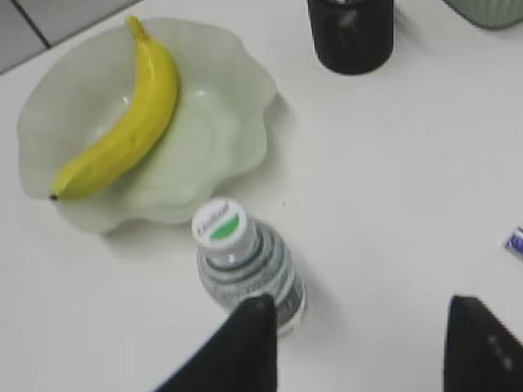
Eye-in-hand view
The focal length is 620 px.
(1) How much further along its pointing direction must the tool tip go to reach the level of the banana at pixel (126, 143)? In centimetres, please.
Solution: Estimated 39cm.
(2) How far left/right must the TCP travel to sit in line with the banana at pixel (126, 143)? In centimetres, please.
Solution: 19cm to the left.
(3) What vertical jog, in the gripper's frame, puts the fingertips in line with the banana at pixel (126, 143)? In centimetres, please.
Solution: You'd move 9cm down.
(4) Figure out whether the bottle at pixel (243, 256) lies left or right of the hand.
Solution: Left, no doubt.
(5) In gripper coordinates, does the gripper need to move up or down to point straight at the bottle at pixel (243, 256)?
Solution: The gripper should go down.
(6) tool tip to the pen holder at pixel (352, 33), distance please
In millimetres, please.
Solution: roughly 445mm
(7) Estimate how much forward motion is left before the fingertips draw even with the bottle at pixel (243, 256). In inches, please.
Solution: 8in more.
